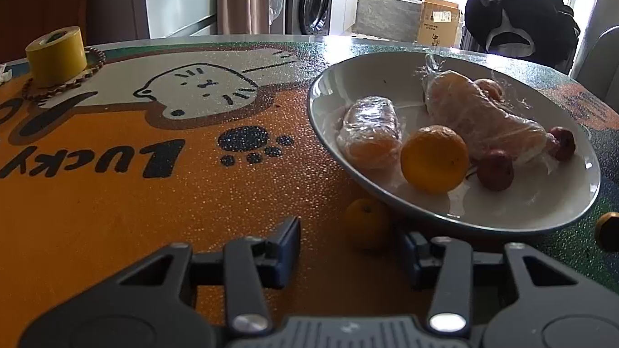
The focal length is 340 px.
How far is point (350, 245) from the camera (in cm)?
16.7
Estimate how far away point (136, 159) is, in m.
0.199
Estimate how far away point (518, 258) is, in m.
0.082
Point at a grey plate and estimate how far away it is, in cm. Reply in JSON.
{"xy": [539, 200], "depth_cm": 18.7}
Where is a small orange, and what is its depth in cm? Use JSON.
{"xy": [367, 224], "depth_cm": 15.7}
